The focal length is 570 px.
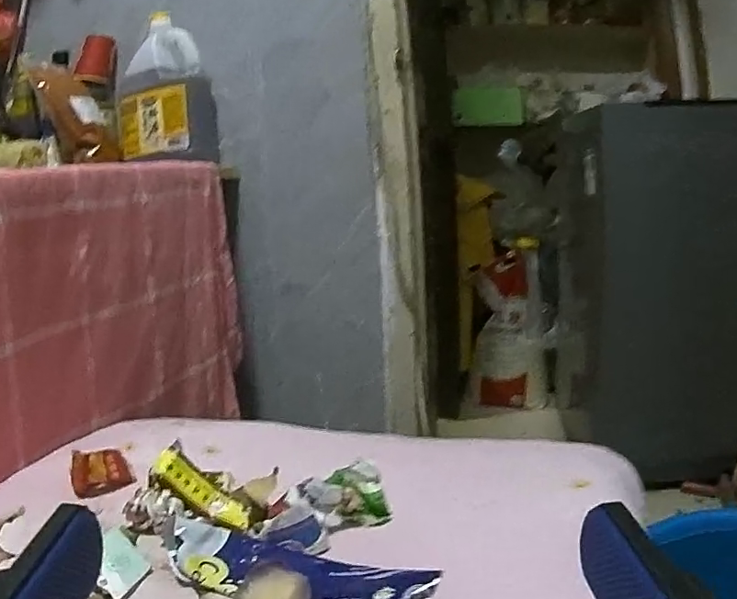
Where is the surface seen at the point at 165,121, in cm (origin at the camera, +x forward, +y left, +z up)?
(73.2, 28.0, 25.5)

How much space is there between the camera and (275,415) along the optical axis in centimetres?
88.0

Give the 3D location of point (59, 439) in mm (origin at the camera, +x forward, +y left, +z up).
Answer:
(458, 288, -126)

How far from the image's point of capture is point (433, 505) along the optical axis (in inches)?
13.20

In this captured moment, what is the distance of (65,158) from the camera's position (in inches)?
27.17

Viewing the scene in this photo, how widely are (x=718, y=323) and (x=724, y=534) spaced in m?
0.769

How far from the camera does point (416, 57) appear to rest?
0.833m

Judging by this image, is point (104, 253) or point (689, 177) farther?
point (689, 177)

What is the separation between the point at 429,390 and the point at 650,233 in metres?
0.563

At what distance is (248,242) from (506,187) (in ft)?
3.632

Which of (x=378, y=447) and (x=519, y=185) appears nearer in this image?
(x=378, y=447)

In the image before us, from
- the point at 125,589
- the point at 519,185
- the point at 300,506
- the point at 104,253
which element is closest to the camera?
the point at 125,589

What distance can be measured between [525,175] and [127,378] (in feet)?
4.703

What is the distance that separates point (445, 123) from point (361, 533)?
58.96 inches

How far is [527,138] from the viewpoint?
166.3 cm

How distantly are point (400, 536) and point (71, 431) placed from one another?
1.132 feet

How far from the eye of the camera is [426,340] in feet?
2.840

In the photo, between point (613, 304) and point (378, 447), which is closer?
point (378, 447)

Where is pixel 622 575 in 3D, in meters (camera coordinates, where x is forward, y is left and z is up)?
(0.084, -0.046, -0.048)

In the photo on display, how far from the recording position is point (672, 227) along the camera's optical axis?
1017 mm

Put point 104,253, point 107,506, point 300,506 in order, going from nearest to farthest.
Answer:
point 300,506 → point 107,506 → point 104,253

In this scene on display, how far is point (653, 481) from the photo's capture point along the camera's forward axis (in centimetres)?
114.2

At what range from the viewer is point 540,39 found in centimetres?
183.4
